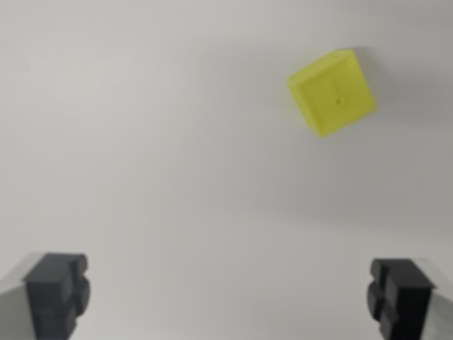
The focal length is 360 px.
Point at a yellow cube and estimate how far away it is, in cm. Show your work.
Position in the image: (330, 91)
Endpoints: (316, 61), (348, 123)
Size in the image = sqrt((348 - 316)**2 + (123 - 61)**2) = 70 px
True size ~ 6.6 cm
Distance from the camera = focal length * true size / size in the image = 360 * 6.6 / 70 = 33.9 cm
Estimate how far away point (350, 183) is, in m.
0.39
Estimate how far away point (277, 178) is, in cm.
38.7
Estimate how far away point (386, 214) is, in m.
0.40
